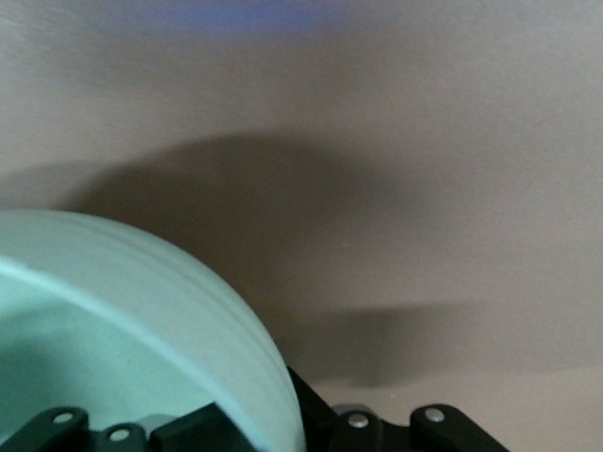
Any idea how far the green bowl at 80,332 is from pixel 84,74? Report lengths in cm.
Approximately 8.8 cm

camera distance: the green bowl at 80,332 less than pixel 11,163? Reply YES or NO.
NO

Depth comparison between pixel 183,433 and pixel 128,341: which is farther?
Pixel 128,341

Tell me the distance from the viewpoint to pixel 491,357. Report lengths in cm.
Approximately 15.7 cm

At what distance from the camera does pixel 432,427 appear? Report lengths in cm.
Approximately 10.3 cm

